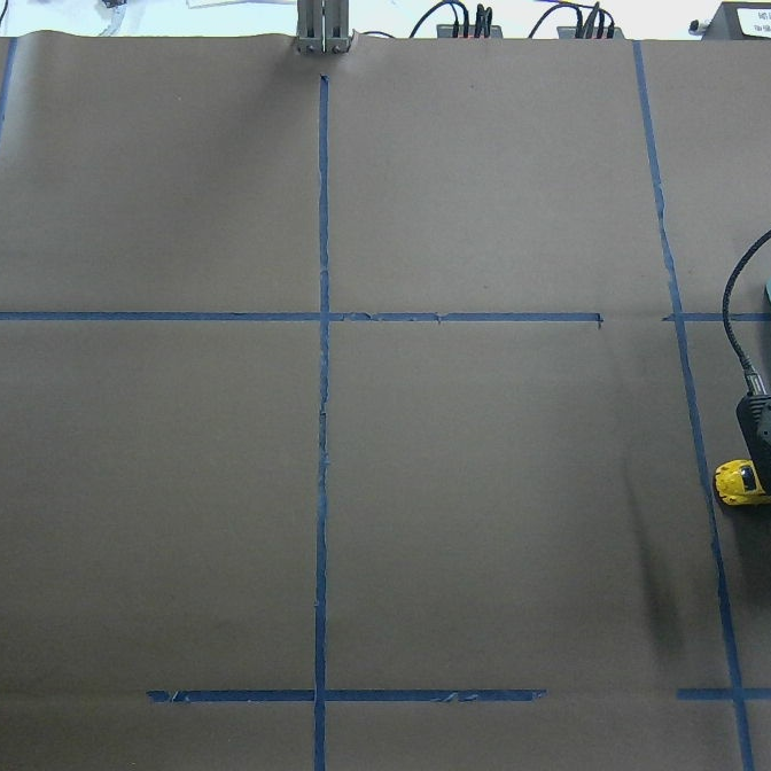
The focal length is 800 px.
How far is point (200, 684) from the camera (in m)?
0.761
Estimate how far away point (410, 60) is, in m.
1.028
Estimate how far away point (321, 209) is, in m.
0.945
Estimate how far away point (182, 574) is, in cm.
79.6
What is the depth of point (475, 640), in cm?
77.6
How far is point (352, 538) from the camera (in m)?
0.811
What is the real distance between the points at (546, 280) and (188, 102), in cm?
49.3
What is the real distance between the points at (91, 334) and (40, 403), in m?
0.094
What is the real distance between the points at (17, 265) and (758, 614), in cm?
87.4
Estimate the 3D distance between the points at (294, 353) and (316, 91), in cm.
36.3
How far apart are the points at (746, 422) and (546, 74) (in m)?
0.567
